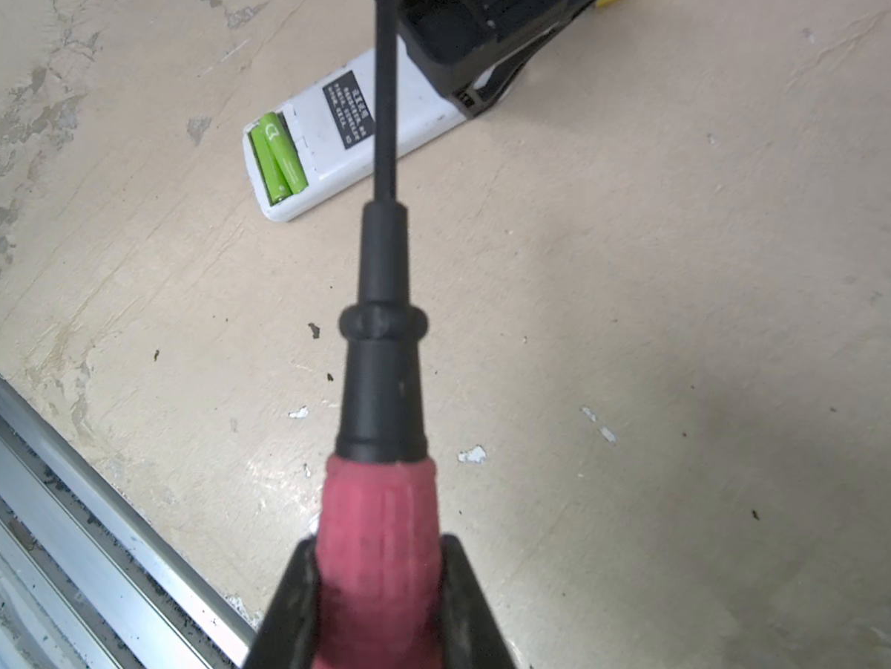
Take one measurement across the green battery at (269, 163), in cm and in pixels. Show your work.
Actual size ≈ 4.0 cm
Edges: (257, 125), (281, 200)
Apparent size = √((281 - 257)² + (200 - 125)²) = 79 px
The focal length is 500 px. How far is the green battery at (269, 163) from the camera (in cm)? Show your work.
Distance = focal length × actual size / apparent size = 500 × 4.0 / 79 = 25.3 cm
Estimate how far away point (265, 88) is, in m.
0.28
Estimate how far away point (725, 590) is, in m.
0.17
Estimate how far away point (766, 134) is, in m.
0.20
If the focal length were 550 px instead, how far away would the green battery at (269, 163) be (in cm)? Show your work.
Distance = focal length × actual size / apparent size = 550 × 4.0 / 79 = 27.8 cm
